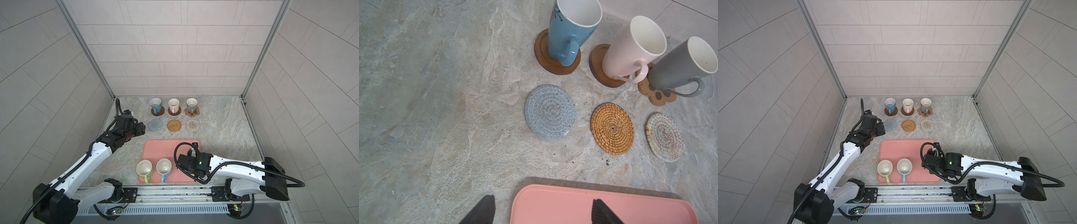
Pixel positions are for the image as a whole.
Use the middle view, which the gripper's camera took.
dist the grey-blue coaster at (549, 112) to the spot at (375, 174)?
about 27.7 cm
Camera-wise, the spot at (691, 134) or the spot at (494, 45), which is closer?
the spot at (494, 45)
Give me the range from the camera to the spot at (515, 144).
about 27.6 cm
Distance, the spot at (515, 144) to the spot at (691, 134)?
about 45.4 cm
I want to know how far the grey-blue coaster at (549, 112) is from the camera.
about 30.3 cm
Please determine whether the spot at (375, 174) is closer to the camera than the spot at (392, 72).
yep
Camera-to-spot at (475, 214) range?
about 7.6 cm
